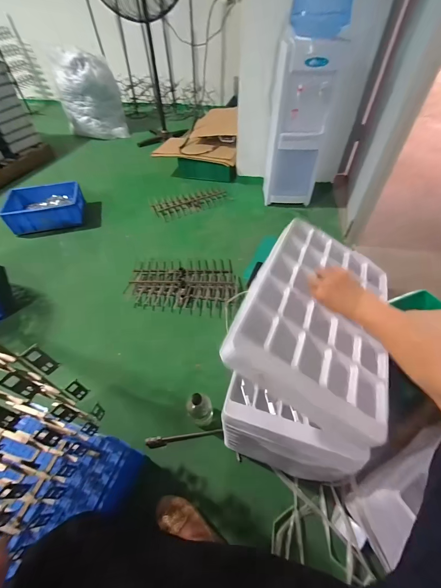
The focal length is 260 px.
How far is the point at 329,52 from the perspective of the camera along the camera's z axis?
112.0 centimetres

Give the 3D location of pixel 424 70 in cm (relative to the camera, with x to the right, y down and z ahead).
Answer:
(68.8, -75.5, 87.4)

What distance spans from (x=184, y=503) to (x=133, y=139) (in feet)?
7.600

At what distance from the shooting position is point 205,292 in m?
1.164

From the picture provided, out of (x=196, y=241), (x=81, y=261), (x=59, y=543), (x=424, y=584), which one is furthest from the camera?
(x=196, y=241)

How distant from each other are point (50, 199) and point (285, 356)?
5.633 feet

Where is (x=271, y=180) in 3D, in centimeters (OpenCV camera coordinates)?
(29.8, -66.0, 150.2)

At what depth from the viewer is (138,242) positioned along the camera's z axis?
156.8 cm

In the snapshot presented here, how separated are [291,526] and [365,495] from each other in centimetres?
21.3

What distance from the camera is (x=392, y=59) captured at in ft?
4.410

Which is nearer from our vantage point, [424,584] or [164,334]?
[424,584]

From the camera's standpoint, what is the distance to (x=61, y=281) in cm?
122.6

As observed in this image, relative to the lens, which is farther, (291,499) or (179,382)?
(179,382)

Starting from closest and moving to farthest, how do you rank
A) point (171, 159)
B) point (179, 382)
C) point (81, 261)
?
1. point (179, 382)
2. point (81, 261)
3. point (171, 159)

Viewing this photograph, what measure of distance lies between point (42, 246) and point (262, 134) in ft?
4.547

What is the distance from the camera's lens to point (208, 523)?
0.666 m

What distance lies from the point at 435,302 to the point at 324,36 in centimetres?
117.5

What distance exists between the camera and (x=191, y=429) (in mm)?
836

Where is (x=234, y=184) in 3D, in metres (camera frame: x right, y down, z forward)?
(0.093, -0.727, 1.715)

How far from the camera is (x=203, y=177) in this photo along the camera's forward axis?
1769mm

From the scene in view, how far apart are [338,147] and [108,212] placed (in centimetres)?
144.7

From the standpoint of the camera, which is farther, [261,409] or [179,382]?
[179,382]

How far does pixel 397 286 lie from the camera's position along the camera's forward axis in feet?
4.752
